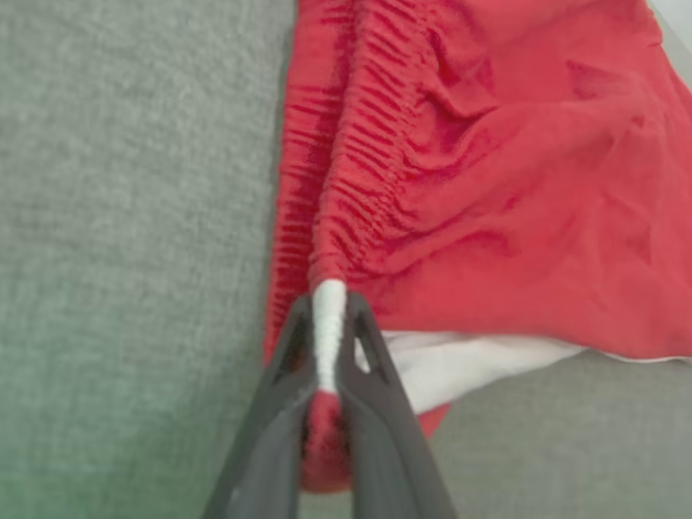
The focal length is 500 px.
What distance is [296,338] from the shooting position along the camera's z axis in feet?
0.293

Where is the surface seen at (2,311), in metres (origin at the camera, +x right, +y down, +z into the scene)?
(-0.053, 0.008, 0.073)

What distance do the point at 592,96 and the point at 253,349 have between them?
0.137 m

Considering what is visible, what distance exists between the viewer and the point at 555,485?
0.154 m

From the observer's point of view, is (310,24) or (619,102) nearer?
(310,24)

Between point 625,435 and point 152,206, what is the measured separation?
0.599 feet

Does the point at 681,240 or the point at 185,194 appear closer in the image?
the point at 185,194

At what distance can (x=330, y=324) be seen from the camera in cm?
8.8

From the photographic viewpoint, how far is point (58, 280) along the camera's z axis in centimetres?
7.8

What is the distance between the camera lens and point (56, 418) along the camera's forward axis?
75 mm

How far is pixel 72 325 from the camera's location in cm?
7.9

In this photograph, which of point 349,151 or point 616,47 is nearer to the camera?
point 349,151

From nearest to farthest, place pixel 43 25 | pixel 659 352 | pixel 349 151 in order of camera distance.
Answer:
pixel 43 25 < pixel 349 151 < pixel 659 352

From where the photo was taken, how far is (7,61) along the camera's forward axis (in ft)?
0.258

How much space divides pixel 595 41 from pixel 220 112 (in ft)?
0.453

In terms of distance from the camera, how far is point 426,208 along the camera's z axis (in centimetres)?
12.0

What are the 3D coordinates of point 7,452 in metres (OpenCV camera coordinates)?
(-0.051, 0.029, 0.070)

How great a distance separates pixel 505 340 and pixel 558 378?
41mm

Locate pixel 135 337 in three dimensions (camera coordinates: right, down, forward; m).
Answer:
(-0.037, 0.014, 0.084)

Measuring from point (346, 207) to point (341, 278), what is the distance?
0.018m

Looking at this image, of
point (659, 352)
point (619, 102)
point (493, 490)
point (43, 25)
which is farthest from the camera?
point (659, 352)

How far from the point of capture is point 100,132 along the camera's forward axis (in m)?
0.086

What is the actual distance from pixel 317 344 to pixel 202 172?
41mm
